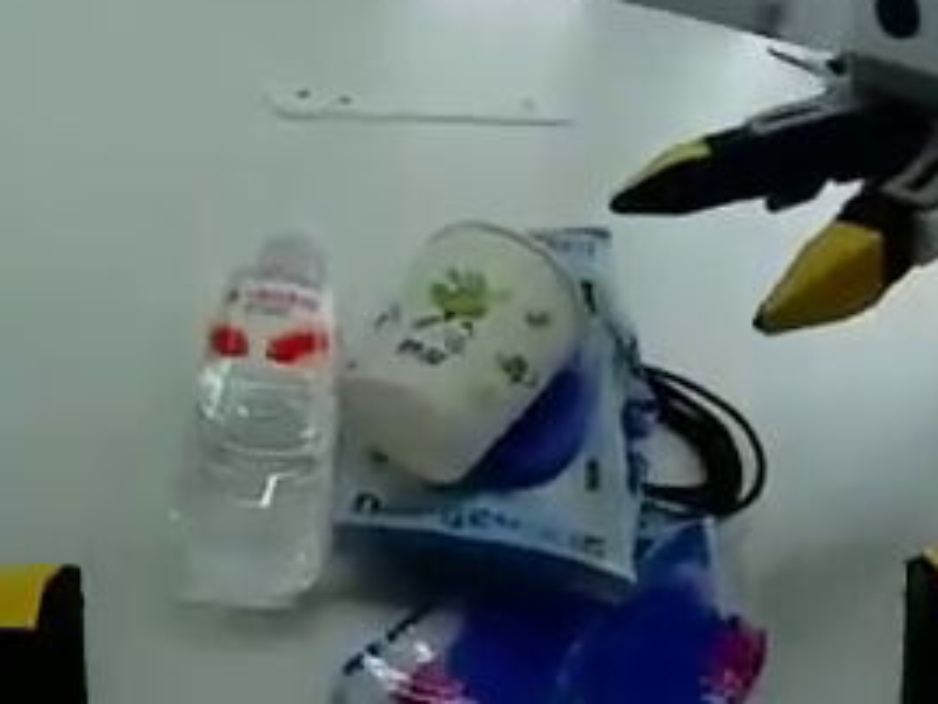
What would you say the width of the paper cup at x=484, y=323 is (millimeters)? 61
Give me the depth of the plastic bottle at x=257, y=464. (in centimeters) 21.0
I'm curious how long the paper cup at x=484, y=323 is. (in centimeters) 9.3
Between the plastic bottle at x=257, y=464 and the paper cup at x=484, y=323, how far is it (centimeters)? 9.0
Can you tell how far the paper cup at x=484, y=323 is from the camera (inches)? 9.9
